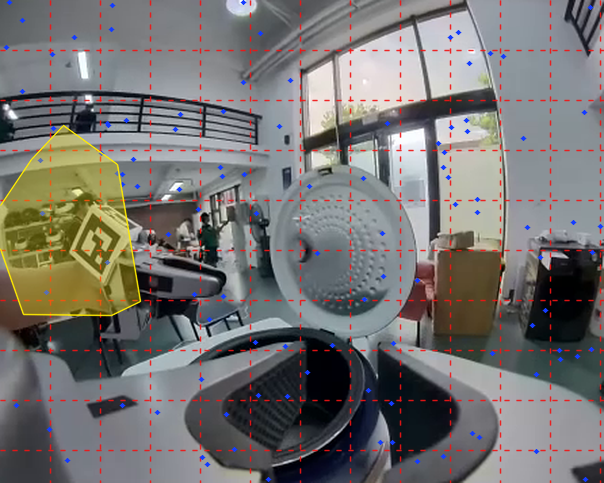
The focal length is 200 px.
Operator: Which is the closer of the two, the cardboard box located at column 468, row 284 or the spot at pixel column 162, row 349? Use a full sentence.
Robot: Measured from the camera, the closer of the cardboard box located at column 468, row 284 and the spot at pixel column 162, row 349 is the cardboard box located at column 468, row 284.
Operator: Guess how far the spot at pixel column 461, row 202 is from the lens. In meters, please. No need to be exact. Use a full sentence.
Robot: The image puts the spot at pixel column 461, row 202 at a depth of 2.2 metres.
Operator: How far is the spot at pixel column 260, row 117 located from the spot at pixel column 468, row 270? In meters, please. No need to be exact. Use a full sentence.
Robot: The distance separating the spot at pixel column 260, row 117 and the spot at pixel column 468, row 270 is roughly 5.3 metres.
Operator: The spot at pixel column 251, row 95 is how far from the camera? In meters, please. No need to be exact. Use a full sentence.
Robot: In camera coordinates, the spot at pixel column 251, row 95 has a depth of 4.5 metres.
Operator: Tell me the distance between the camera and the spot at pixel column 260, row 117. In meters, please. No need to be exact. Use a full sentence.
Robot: From where the picture was taken, the spot at pixel column 260, row 117 is about 4.7 metres away.
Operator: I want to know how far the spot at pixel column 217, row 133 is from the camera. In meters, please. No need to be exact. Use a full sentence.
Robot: From the lens, the spot at pixel column 217, row 133 is about 4.1 metres away.
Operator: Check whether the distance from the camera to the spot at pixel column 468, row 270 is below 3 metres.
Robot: Yes
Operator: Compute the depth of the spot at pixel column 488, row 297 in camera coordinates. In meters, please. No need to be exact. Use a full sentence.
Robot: Looking through the camera, the spot at pixel column 488, row 297 is about 1.2 metres away.
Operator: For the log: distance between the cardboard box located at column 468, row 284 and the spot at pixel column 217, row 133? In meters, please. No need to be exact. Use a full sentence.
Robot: Measured in 3D, the distance from the cardboard box located at column 468, row 284 to the spot at pixel column 217, row 133 is 5.0 metres.
